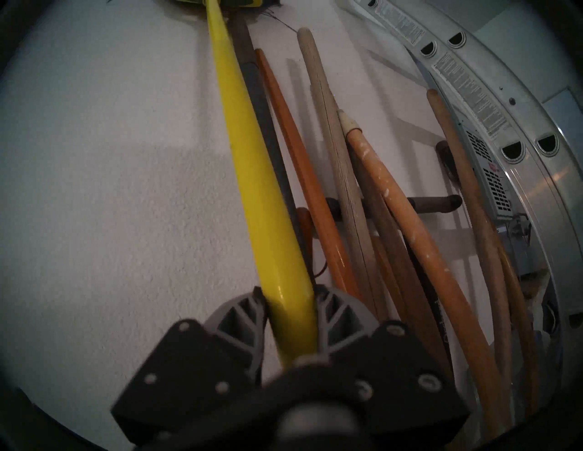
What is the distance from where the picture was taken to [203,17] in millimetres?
393

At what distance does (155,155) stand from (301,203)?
0.21 metres

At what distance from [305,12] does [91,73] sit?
2.163 ft

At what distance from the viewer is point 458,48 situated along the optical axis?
37.2cm

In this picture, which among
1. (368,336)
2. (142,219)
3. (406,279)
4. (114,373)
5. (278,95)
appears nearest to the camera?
(368,336)

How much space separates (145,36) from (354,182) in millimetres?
450

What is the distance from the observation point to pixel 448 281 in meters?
0.21

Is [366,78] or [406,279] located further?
[366,78]

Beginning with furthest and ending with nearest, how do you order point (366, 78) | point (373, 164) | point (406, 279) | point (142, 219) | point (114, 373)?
1. point (366, 78)
2. point (373, 164)
3. point (406, 279)
4. point (142, 219)
5. point (114, 373)

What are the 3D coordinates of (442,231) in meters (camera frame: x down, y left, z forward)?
(0.017, -0.384, 0.525)

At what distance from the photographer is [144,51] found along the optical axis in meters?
0.31

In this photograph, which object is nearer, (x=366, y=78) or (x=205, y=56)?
(x=205, y=56)

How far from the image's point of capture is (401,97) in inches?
26.28

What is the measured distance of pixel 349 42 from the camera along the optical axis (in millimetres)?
646

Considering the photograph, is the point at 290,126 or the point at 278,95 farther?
the point at 278,95

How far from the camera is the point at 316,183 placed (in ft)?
0.85

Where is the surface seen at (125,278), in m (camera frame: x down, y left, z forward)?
(0.058, 0.177, 0.217)

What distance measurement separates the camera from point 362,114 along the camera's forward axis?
1.708 feet

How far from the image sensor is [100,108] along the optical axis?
0.823 ft

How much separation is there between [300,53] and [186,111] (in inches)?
13.93

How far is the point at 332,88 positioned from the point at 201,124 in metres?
0.34

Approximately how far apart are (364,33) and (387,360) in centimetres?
106.8

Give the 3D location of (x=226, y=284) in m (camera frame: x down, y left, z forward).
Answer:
(0.074, 0.076, 0.265)
